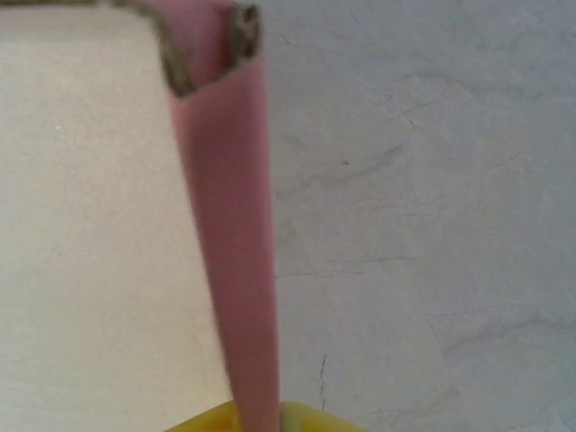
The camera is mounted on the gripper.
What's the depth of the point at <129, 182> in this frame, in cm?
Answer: That's 18.5 cm.
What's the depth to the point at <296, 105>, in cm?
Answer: Roughly 28.2 cm.
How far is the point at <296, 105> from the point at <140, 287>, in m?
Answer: Approximately 0.148 m.
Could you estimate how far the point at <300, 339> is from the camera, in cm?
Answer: About 25.2 cm.
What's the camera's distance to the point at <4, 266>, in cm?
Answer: The camera is 16.8 cm from the point at <4, 266>.
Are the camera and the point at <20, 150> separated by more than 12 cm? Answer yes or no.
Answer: yes
